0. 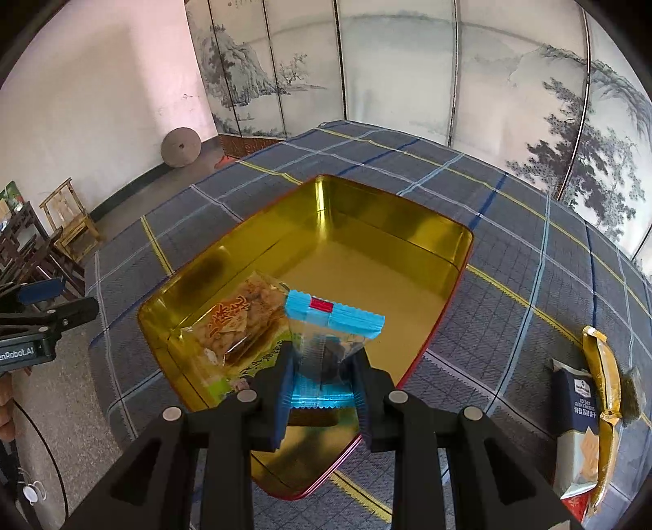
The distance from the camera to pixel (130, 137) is 171.9 centimeters.
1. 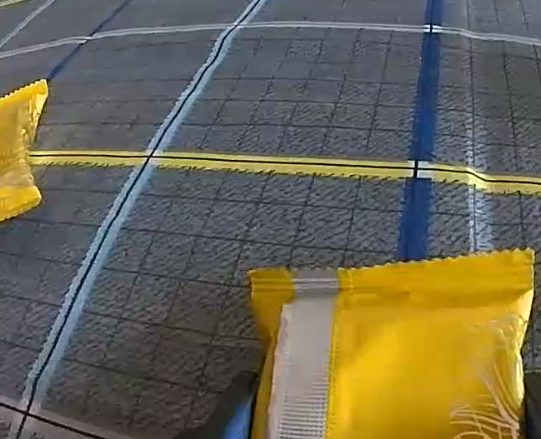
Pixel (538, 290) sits 13.0 centimeters from the camera.
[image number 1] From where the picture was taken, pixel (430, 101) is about 19.7 centimeters away.
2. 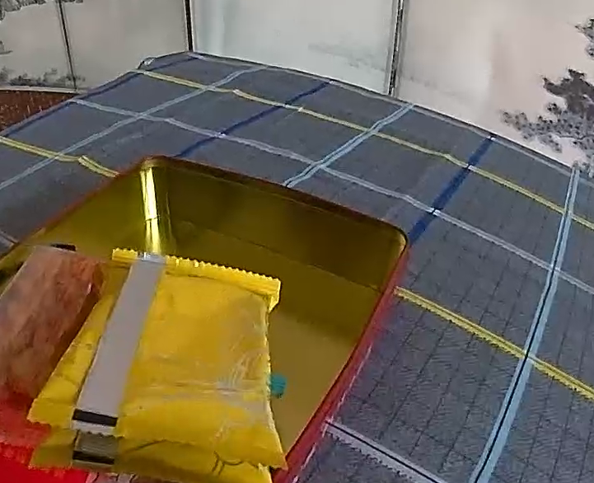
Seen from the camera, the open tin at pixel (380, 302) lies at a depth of 21.8 centimeters.
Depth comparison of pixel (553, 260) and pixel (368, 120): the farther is pixel (368, 120).
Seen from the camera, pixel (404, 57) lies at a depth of 102.5 centimeters.
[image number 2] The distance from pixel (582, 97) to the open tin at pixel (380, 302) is 87.3 centimeters.
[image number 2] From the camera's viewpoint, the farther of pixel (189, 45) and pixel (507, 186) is pixel (189, 45).
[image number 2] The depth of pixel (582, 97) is 84.0 centimeters.
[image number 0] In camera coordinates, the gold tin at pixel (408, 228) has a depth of 23.2 centimeters.
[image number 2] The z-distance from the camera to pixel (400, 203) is 39.0 centimeters.
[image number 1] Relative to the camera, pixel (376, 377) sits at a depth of 10.0 centimeters.
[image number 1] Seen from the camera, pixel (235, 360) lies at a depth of 13.5 centimeters.
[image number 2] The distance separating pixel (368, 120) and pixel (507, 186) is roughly 16.2 centimeters.
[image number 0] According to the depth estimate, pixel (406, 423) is 6.2 centimeters from the camera.
